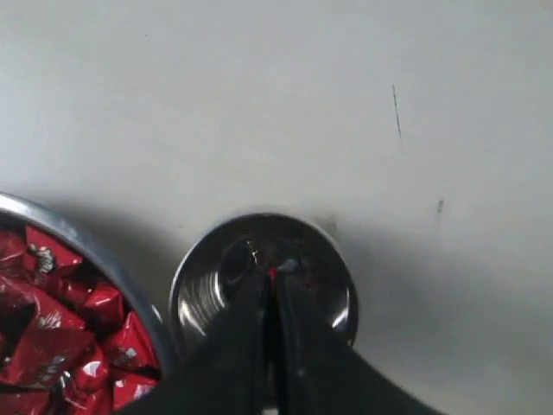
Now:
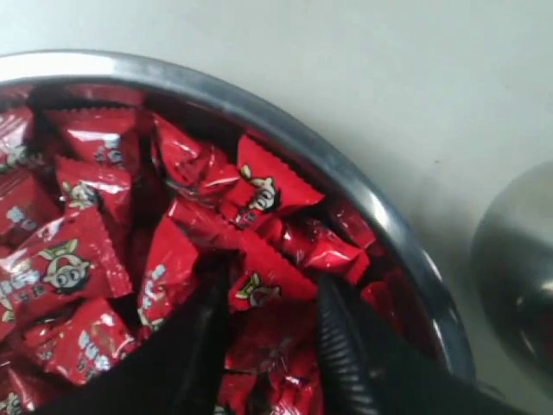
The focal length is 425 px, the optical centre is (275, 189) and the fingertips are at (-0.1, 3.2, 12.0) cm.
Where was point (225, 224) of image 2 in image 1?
[28, 286]
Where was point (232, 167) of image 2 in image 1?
[23, 245]
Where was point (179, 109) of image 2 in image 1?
out of view
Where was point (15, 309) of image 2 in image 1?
out of view
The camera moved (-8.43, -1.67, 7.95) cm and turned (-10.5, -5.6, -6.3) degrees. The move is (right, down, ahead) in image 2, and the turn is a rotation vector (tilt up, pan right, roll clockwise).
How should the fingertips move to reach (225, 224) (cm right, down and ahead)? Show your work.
Match in image 1: (28, 286)
Lens distortion: small
With the camera's turn undone = (28, 286) rotated by (10.5, 5.6, 6.3) degrees = (80, 180)
Parallax in x = 80 - 225 = -145 px
Pixels from centre = 80 - 275 = -195 px
Depth = (focal length × move right - pixels from centre × move ahead) / parallax = (425 × (-8.43) - (-195) × 7.95) / (-145) = (-3582.75 - (-1550.25)) / (-145) = -2032.5 / (-145) = 14.0 cm
Right of the camera = (x - centre x) × depth / focal length = (225 - 275) × 14.0 / 425 = -1.6 cm
Down from the camera = (y - centre y) × depth / focal length = (224 - 189) × 14.0 / 425 = 1.2 cm
Offset = (right, down, depth) - fingertips = (-1.6, 1.2, 14.0) - (-0.1, 3.2, 12.0) = (-1.5, -2.0, 2.0) cm
Between the fingers? no
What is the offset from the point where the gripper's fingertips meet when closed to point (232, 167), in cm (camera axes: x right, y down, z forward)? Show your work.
Match in image 1: (23, 245)
Lens distortion: small
With the camera's turn undone = (23, 245) rotated by (10.5, 5.6, 6.3) degrees = (76, 142)
Parallax in x = 76 - 232 = -156 px
Pixels from centre = 76 - 275 = -199 px
Depth = (focal length × move right - pixels from centre × move ahead) / parallax = (425 × (-8.43) - (-199) × 7.95) / (-156) = (-3582.75 - (-1582.05)) / (-156) = -2000.7 / (-156) = 12.8 cm
Right of the camera = (x - centre x) × depth / focal length = (232 - 275) × 12.8 / 425 = -1.3 cm
Down from the camera = (y - centre y) × depth / focal length = (167 - 189) × 12.8 / 425 = -0.7 cm
Offset = (right, down, depth) - fingertips = (-1.3, -0.7, 12.8) - (-0.1, 3.2, 12.0) = (-1.2, -3.9, 0.8) cm
Between the fingers? no
